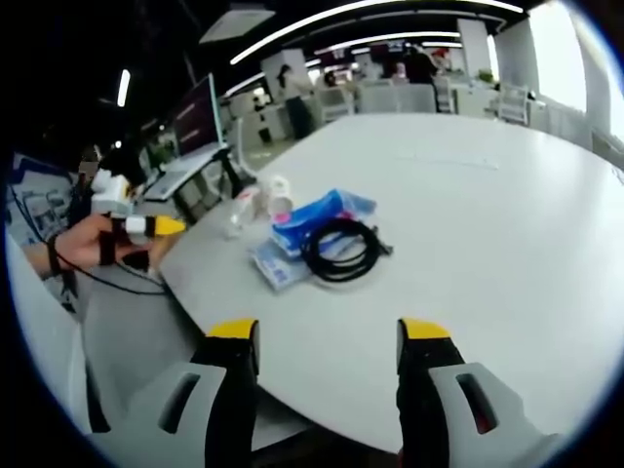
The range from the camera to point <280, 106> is 3.53 meters.
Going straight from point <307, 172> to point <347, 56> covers 3.59 meters.
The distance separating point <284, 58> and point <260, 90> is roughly 0.95 meters.
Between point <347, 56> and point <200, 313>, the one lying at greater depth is point <347, 56>.
